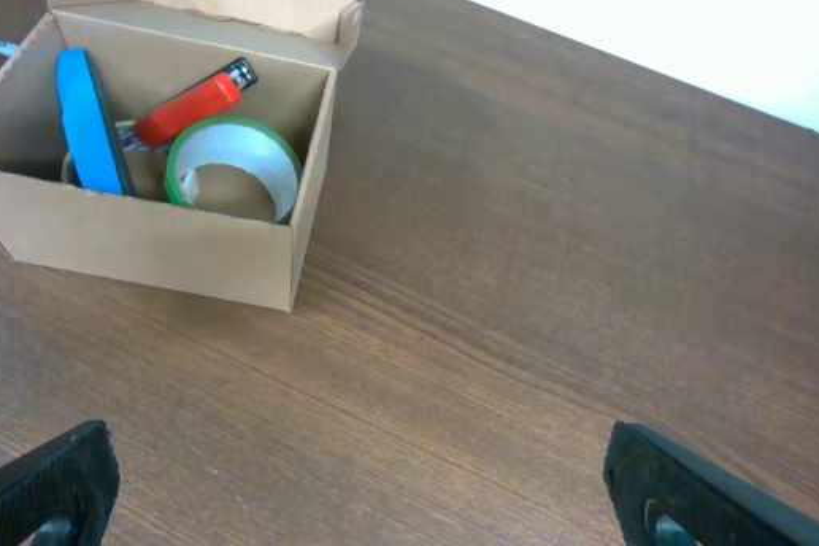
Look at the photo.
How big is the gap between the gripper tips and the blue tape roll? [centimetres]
approx 29.1 cm
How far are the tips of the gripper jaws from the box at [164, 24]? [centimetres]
The fingertips are 35.8 cm from the box.
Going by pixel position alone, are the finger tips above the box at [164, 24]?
No.
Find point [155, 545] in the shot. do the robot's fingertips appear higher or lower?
In the shot, the robot's fingertips appear higher than point [155, 545].
